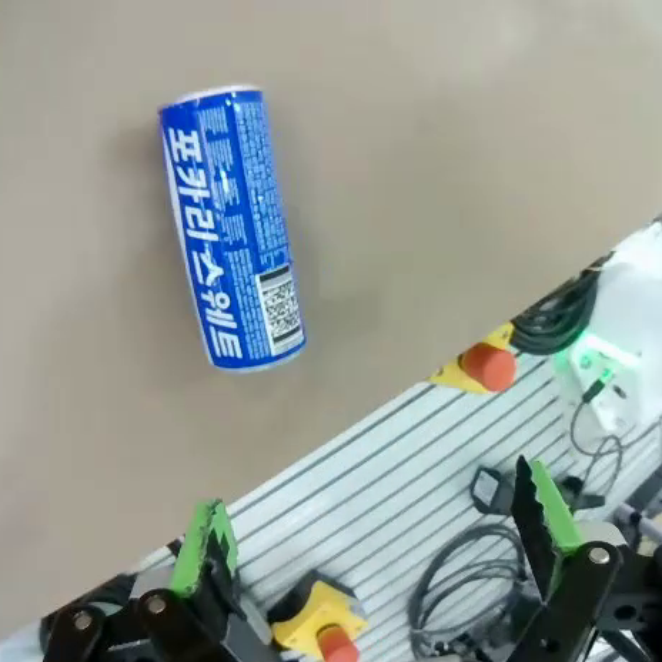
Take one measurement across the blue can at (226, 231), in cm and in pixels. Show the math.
Actual size ≈ 5.0 cm
Endpoints: (181, 239), (285, 221)
Apparent size = √((285 − 181)² + (239 − 221)²) = 106 px
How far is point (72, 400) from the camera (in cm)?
26.6
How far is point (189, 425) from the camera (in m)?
0.297
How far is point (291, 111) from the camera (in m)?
0.265
